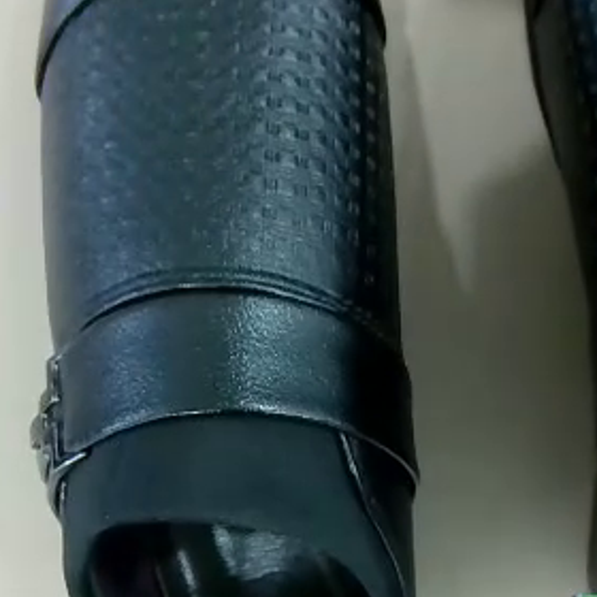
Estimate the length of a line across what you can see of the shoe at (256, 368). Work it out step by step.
True size ≈ 7.1 cm
Edges: (50, 372), (404, 366)
Size in pixels = sqrt((404 - 50)^2 + (372 - 366)^2) = 354 px
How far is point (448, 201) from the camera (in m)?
0.197
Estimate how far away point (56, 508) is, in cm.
15.2
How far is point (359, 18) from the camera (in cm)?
15.4
